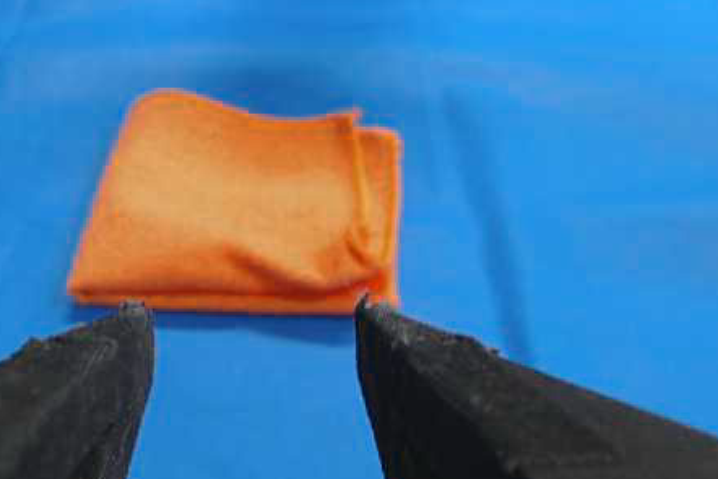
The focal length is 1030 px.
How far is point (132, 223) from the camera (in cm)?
48.3
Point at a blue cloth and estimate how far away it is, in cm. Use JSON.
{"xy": [564, 77], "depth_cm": 61.6}
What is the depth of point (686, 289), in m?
0.473
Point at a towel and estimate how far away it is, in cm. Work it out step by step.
Location: (233, 210)
Endpoints: (96, 196), (398, 209)
Size in the image = √((398 − 96)² + (209 − 196)²) = 302 px
Physical size ≈ 14.5 cm
Depth = focal length × physical size ÷ size in the image = 1030 × 14.5 ÷ 302 = 49.5 cm
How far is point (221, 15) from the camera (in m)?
0.683
